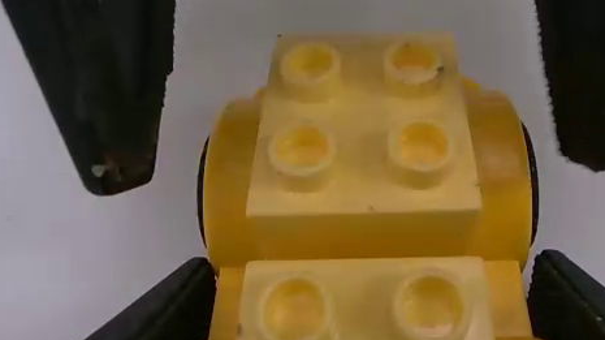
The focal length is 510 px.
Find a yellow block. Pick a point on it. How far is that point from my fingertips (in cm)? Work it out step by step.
Where the fingertips would meet: at (374, 283), depth ≈ 9.5 cm
Yellow block: at (348, 331), depth ≈ 6.1 cm
Ahead = object depth − fingertip depth = 6.1 − 9.5 = -3.4 cm
Right of the fingertips ≈ -0.3 cm
Down from the fingertips ≈ -0.7 cm
Total distance = √(ahead² + right² + down²) = √((-3.4)² + (-0.3)² + (-0.7)²) = 3.5 cm
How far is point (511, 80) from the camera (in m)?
0.14
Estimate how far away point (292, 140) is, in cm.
7.4
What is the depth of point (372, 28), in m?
0.15
